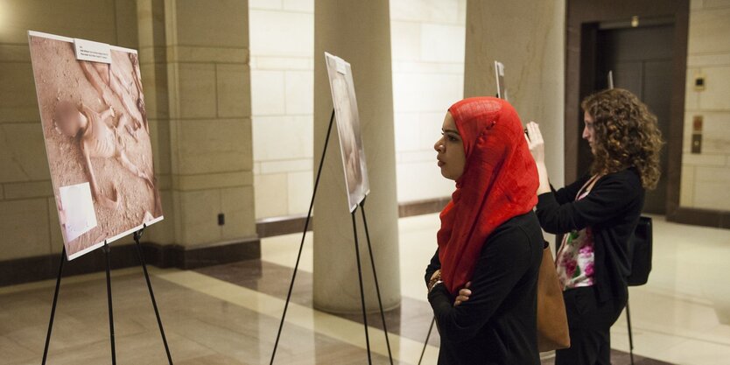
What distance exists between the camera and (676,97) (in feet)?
37.9

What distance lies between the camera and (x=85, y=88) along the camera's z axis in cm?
338

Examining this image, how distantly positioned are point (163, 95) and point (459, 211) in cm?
655

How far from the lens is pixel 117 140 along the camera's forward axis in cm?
362

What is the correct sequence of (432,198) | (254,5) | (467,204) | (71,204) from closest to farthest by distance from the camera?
(467,204), (71,204), (254,5), (432,198)

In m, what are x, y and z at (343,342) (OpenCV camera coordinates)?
(-0.17, 1.24, 5.77)

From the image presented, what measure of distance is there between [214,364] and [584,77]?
31.3 feet

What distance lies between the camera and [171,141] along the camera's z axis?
847 centimetres

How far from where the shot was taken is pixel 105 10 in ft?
27.1

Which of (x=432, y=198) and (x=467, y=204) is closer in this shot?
(x=467, y=204)

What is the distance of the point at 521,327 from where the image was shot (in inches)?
99.3

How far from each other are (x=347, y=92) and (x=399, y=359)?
2.01 metres

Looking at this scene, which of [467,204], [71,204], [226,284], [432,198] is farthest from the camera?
[432,198]

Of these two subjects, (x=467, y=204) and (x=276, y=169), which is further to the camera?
(x=276, y=169)

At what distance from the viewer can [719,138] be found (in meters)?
10.9

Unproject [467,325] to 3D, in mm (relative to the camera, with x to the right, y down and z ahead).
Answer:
(333, 462, 2412)

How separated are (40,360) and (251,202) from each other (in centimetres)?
388

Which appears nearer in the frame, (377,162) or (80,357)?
(80,357)

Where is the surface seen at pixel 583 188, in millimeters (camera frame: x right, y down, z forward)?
(1106, 31, 3767)

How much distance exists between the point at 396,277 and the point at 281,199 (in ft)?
14.4

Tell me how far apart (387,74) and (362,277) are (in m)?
1.78

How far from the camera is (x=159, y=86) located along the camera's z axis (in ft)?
27.6

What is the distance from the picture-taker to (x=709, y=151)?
11.0 meters
